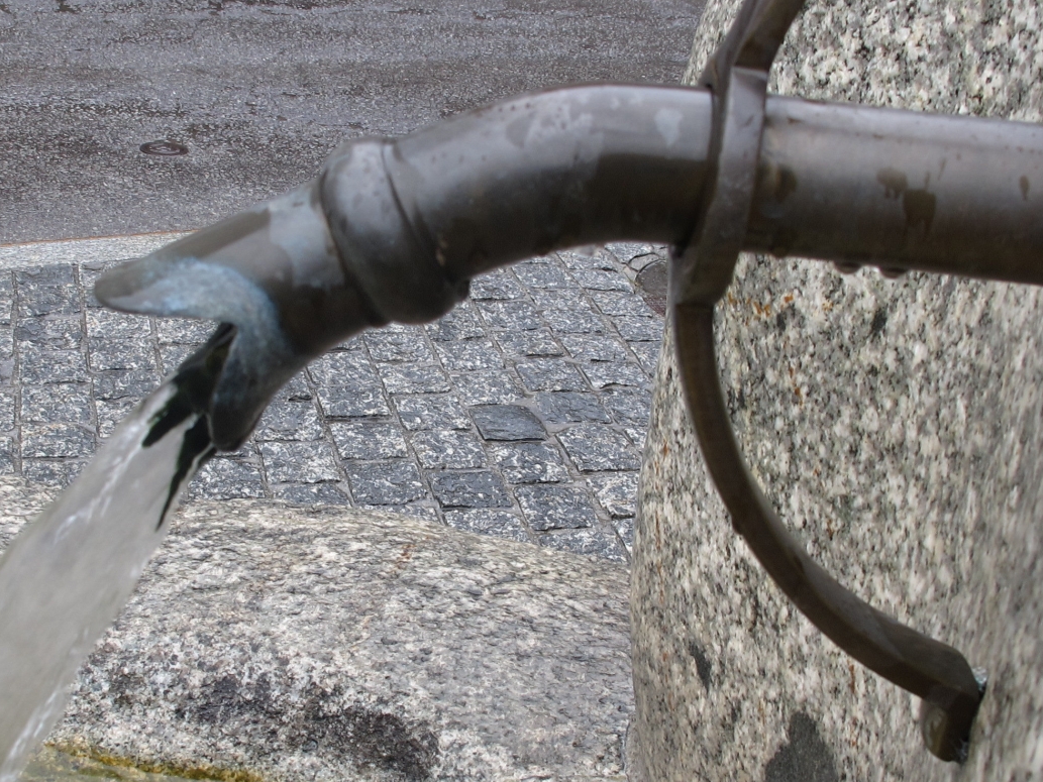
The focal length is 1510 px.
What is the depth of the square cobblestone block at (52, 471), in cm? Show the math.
Edges: (22, 469), (80, 472)
Actual size ~ 15.1 cm
Apparent size = sqrt((80 - 22)**2 + (472 - 469)**2) = 58 px
Distance = focal length * actual size / apparent size = 1510 * 15.1 / 58 = 393.1 cm
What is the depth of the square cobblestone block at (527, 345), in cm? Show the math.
Edges: (498, 347), (560, 344)
Actual size ~ 19.5 cm
Apparent size = sqrt((560 - 498)**2 + (347 - 344)**2) = 62 px
Distance = focal length * actual size / apparent size = 1510 * 19.5 / 62 = 474.9 cm
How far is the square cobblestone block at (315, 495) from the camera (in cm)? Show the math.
Edges: (275, 493), (344, 493)
Actual size ~ 17.9 cm
Apparent size = 344 - 275 = 69 px
Distance = focal length * actual size / apparent size = 1510 * 17.9 / 69 = 391.7 cm
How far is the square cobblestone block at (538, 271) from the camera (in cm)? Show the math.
Edges: (507, 273), (567, 273)
Actual size ~ 20.7 cm
Apparent size = 567 - 507 = 60 px
Distance = focal length * actual size / apparent size = 1510 * 20.7 / 60 = 521.0 cm
